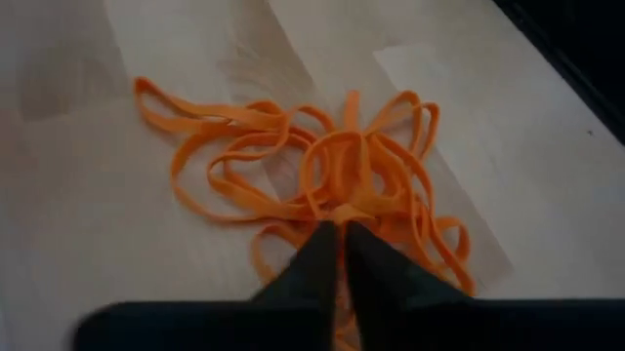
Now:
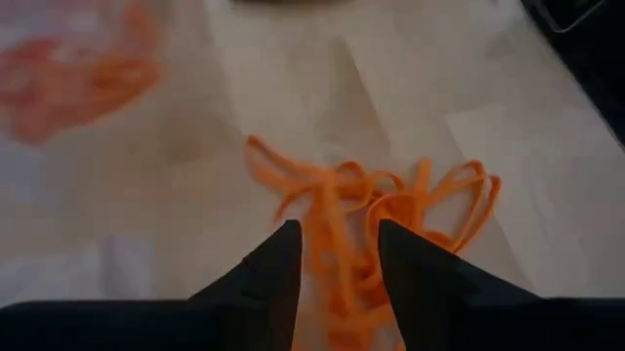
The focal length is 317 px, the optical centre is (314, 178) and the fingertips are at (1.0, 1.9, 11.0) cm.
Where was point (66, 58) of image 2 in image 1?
out of view
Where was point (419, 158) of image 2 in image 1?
[346, 90]
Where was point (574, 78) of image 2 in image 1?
[507, 17]
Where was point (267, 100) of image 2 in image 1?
[160, 40]
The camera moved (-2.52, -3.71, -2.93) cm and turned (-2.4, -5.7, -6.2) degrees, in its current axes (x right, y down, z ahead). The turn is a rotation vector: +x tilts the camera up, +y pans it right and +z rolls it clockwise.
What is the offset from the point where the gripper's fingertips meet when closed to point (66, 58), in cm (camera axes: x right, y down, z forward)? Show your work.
In image 1: out of view, so can't triangulate
Depth ~ 18.5 cm
Right of the camera ~ -14.7 cm
Down from the camera ~ -7.1 cm
Offset = (right, down, depth) - fingertips = (-14.7, -7.1, 18.5) - (1.0, 1.9, 11.0) = (-15.7, -9.0, 7.5) cm
Between the fingers? no
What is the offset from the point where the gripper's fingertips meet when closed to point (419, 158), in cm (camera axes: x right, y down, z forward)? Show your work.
In image 1: (346, 90)
Lens distortion: small
Corrected for the turn = (346, 90) rotated by (2.4, 5.7, 6.2) degrees = (389, 80)
Parallax in y = 80 - 158 = -78 px
Pixels from centre = 80 - 178 = -98 px
Depth = (focal length * move down - pixels from centre * move ahead) / parallax = (317 * (-3.71) - (-98) * (-2.93)) / (-78) = (-1176.07 - 287.14) / (-78) = -1463.21 / (-78) = 18.8 cm
Right of the camera = (x - centre x) * depth / focal length = (419 - 314) * 18.8 / 317 = 6.2 cm
Down from the camera = (y - centre y) * depth / focal length = (158 - 178) * 18.8 / 317 = -1.2 cm
Offset = (right, down, depth) - fingertips = (6.2, -1.2, 18.8) - (1.0, 1.9, 11.0) = (5.2, -3.1, 7.8) cm
Between the fingers? no
